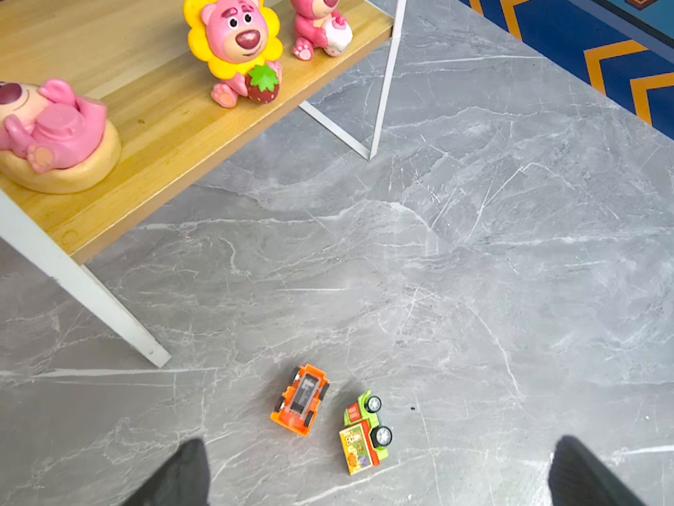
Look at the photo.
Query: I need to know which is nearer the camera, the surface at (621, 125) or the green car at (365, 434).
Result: green car at (365, 434)
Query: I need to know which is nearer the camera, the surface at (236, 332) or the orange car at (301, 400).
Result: orange car at (301, 400)
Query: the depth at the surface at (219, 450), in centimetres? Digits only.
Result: 33.5
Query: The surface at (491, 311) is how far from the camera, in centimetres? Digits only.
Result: 39.6
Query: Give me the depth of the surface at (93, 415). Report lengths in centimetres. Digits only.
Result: 34.3
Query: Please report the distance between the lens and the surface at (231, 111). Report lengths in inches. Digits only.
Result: 10.7
